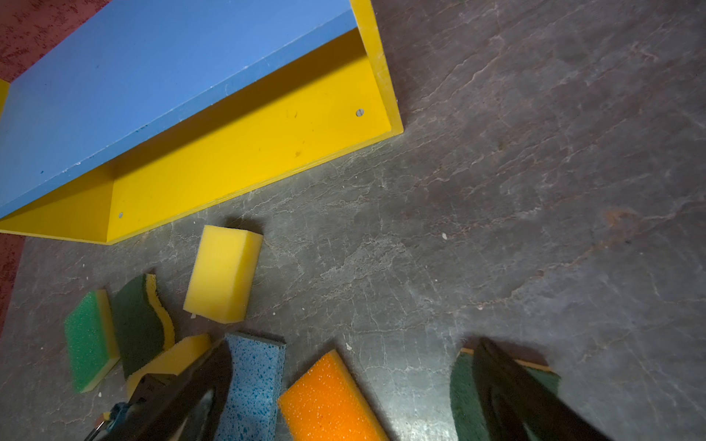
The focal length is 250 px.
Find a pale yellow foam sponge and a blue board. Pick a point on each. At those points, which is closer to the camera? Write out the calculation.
Pale yellow foam sponge: pixel (229, 248), depth: about 29.1 cm
Blue board: pixel (155, 58), depth: about 22.1 cm
Compare the depths: 22.1 < 29.1
Answer: blue board
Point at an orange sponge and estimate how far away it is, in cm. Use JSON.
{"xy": [324, 408], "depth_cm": 22.4}
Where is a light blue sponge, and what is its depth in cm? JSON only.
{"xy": [248, 417], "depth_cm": 25.4}
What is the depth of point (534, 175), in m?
0.225
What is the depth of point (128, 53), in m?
0.242
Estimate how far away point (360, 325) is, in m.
0.248
